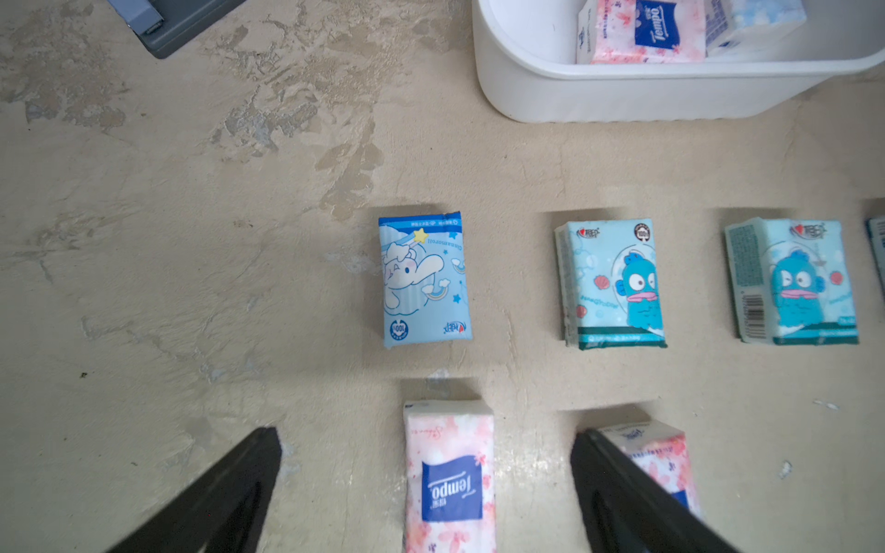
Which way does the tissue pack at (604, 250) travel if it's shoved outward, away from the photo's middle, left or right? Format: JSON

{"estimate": "right"}

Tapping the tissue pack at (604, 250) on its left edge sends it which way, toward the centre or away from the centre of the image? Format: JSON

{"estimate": "away from the centre"}

